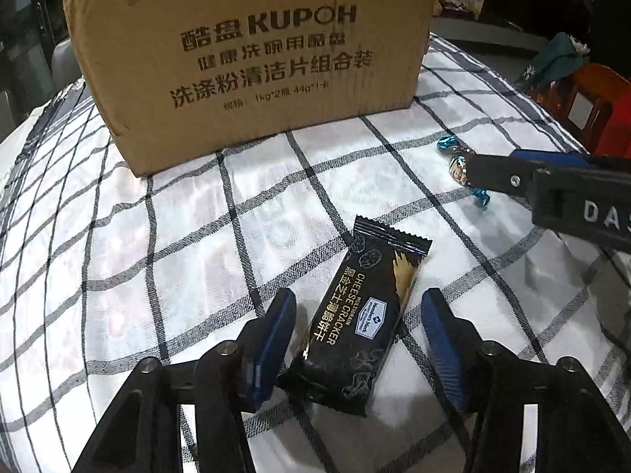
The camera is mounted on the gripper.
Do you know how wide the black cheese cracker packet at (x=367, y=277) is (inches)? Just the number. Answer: 1.4
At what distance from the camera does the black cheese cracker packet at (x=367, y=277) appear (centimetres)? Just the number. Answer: 13.1
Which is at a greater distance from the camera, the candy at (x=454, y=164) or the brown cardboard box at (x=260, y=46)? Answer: candy
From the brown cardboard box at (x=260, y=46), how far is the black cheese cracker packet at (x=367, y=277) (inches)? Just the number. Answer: 5.6
